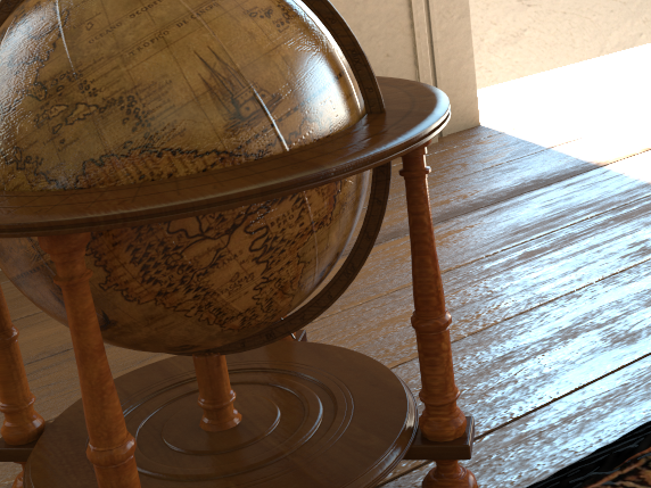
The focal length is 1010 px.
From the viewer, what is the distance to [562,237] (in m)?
4.17

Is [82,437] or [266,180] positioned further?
[82,437]

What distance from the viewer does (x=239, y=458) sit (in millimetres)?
2349

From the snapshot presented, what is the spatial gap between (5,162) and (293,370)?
1087mm

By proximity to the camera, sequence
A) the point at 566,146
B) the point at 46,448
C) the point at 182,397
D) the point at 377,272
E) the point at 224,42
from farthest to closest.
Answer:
the point at 566,146
the point at 377,272
the point at 182,397
the point at 46,448
the point at 224,42

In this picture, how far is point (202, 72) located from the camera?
1.88m

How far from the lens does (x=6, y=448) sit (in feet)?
8.57

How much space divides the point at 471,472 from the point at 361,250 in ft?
2.07

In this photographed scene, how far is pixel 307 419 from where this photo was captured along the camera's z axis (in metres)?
2.47

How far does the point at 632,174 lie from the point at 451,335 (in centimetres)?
191

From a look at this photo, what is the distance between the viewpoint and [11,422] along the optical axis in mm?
2617

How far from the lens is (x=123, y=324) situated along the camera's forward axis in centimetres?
205

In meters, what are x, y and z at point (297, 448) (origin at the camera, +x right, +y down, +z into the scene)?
(-0.07, 0.48, 2.36)

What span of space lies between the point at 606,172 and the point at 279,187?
355 centimetres

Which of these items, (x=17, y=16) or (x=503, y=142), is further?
(x=503, y=142)

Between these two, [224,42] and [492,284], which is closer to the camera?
[224,42]

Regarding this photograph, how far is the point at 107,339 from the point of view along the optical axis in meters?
2.15

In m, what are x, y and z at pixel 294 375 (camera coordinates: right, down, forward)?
(-0.08, 0.36, 2.73)

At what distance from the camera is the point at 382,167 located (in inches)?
86.7

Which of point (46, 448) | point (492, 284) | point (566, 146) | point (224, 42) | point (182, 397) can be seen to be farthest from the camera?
point (566, 146)

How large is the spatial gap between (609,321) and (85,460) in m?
1.78

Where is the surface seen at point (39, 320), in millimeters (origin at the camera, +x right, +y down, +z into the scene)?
(-1151, 306, 4059)

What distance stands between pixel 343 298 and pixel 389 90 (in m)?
1.55
